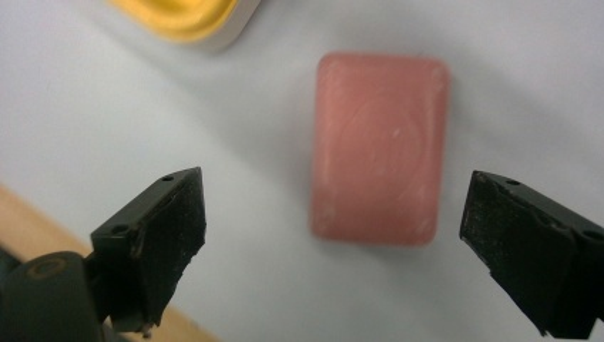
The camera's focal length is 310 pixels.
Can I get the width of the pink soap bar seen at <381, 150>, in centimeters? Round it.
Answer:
Just about 5 centimeters.
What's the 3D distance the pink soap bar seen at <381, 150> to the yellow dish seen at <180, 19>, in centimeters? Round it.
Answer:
~9 centimeters
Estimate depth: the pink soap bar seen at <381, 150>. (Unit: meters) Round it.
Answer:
I'd say 0.12 meters.
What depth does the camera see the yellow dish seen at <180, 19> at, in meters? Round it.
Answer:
Looks like 0.12 meters.
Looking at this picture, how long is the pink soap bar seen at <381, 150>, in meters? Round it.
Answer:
About 0.08 meters.
